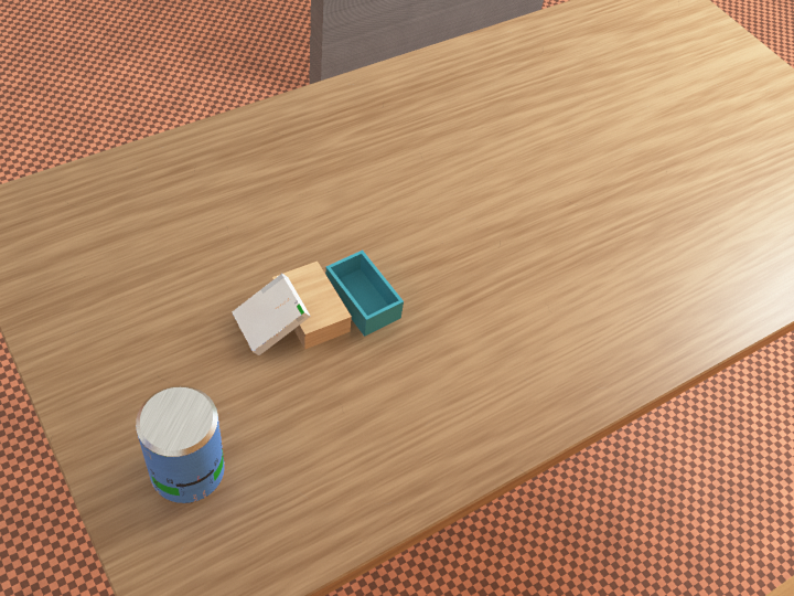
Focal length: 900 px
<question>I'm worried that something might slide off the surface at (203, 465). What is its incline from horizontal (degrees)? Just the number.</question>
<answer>90</answer>
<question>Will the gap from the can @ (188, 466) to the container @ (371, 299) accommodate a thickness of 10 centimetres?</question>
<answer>yes</answer>
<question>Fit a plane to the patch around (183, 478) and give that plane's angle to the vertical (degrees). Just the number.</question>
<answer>0</answer>
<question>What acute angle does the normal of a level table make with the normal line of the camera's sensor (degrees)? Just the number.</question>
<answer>37</answer>
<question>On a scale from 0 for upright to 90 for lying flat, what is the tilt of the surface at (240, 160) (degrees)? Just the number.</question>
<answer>90</answer>
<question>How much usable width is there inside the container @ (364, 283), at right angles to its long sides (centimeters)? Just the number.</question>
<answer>4</answer>
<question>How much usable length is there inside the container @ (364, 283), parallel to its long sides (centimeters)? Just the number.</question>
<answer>8</answer>
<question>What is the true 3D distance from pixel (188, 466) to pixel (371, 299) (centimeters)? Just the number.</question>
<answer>32</answer>
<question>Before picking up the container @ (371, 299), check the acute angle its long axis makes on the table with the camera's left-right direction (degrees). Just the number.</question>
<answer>56</answer>
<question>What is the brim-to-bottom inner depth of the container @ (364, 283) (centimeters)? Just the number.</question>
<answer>3</answer>
